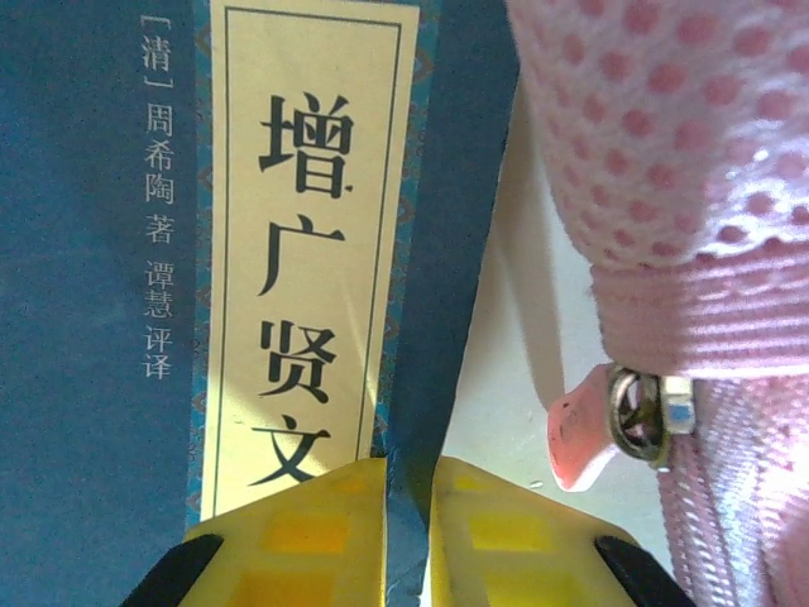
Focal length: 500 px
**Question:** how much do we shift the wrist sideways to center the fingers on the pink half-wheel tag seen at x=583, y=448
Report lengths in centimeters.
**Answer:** Right: 2.4 cm

